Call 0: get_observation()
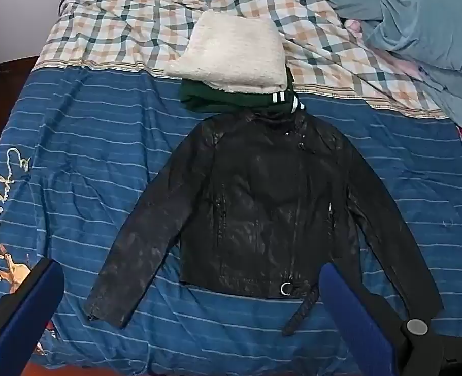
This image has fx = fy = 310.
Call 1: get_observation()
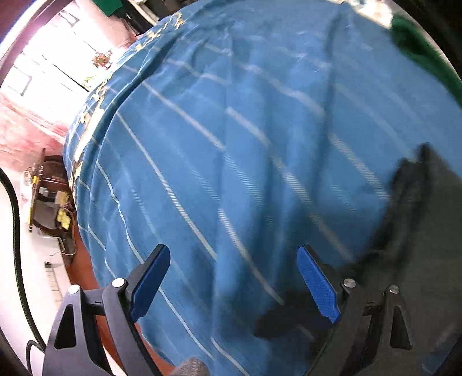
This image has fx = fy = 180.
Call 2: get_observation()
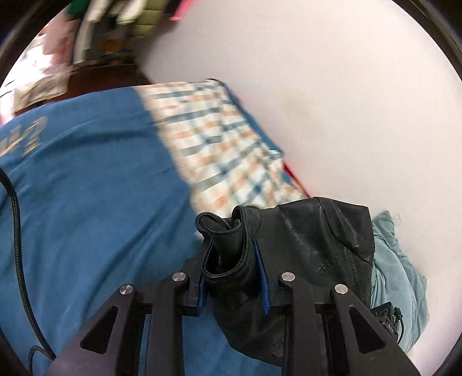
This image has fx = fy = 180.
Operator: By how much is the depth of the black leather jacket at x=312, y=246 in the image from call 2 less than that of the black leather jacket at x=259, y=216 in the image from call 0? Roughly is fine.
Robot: 45 cm
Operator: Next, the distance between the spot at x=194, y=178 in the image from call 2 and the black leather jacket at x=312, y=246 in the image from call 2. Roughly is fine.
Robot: 37 cm
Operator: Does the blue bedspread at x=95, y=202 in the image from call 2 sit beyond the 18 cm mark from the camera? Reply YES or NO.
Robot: YES
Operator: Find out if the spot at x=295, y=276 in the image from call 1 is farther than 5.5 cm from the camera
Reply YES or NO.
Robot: YES
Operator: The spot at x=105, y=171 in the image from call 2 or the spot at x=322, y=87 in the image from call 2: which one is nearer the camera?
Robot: the spot at x=105, y=171 in the image from call 2
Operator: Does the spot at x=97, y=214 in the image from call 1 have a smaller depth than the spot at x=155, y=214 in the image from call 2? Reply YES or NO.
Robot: YES
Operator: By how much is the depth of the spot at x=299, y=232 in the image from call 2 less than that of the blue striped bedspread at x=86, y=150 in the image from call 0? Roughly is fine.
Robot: 51 cm
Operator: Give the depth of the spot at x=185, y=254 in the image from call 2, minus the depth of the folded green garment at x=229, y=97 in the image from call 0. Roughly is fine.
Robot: -38 cm
